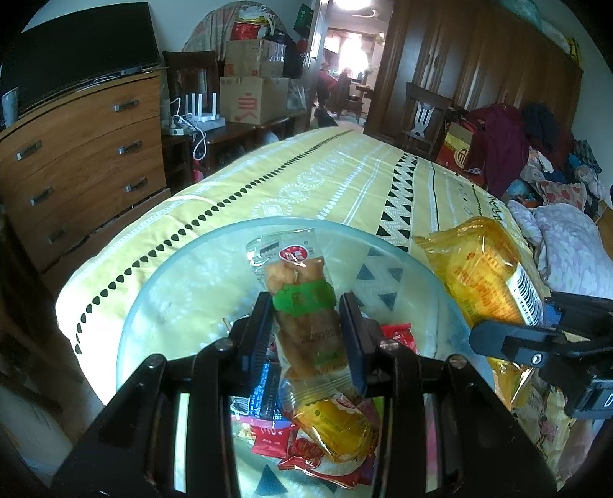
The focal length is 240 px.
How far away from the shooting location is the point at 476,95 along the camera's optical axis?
1223mm

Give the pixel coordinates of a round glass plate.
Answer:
(184, 302)

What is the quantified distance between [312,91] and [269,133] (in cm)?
104.5

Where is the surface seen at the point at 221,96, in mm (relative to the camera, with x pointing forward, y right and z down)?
(1237, -522, -950)

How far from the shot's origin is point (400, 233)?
0.518 metres

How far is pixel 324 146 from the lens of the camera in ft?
2.736

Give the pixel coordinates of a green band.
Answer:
[302, 302]

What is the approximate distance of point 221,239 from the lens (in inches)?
9.10

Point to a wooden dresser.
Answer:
(81, 161)

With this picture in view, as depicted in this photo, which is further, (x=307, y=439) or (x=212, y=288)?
(x=212, y=288)

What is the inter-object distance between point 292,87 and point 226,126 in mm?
723

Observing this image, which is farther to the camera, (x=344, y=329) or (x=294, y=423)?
(x=294, y=423)

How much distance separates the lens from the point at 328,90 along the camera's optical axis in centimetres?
349.0

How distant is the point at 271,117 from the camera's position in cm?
143.0

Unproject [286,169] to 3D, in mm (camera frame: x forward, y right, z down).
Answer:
(626, -44, -204)

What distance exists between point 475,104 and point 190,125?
2063 mm

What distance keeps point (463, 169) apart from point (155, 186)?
6.145ft

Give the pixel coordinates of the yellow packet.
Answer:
(482, 267)

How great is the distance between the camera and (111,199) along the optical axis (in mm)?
706

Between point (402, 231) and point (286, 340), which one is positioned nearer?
point (286, 340)

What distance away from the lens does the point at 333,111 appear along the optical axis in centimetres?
362.9
